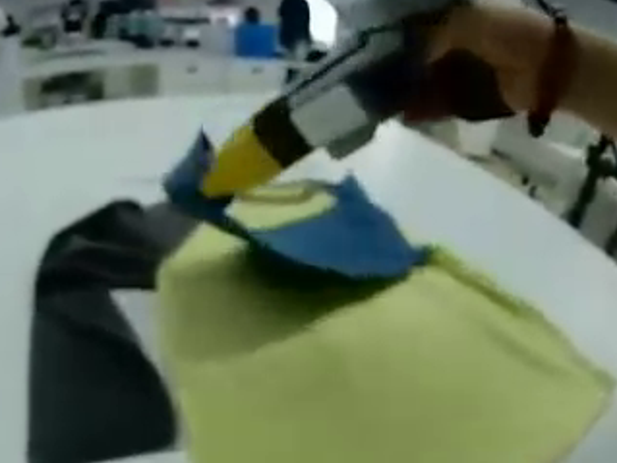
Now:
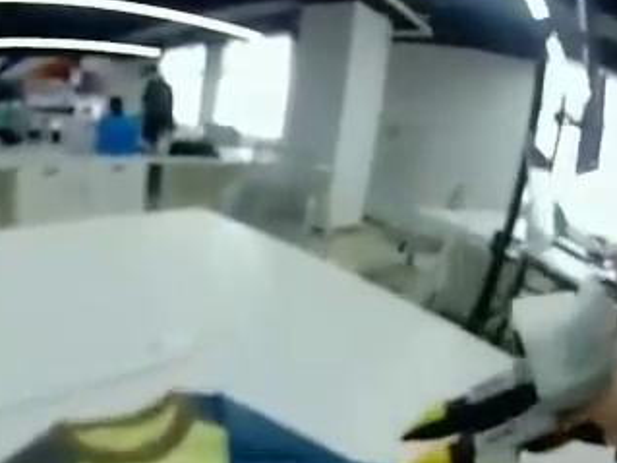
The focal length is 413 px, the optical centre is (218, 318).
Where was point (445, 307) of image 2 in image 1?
hidden
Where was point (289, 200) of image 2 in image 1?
hidden
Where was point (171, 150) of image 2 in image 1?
[308, 57]
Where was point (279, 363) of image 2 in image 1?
[386, 181]
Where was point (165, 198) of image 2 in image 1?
hidden
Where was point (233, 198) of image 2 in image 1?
hidden
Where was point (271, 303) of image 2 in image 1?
[386, 153]
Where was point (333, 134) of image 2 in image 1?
hidden
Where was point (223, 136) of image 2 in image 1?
hidden
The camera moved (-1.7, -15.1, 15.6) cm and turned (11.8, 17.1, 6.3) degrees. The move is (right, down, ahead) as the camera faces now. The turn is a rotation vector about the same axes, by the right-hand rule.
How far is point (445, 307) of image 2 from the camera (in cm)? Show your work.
Same point in image 1: hidden, so can't triangulate
Depth ~ 232.5 cm
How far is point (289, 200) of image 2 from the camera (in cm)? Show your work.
Same point in image 1: hidden, so can't triangulate
Depth ~ 273.8 cm
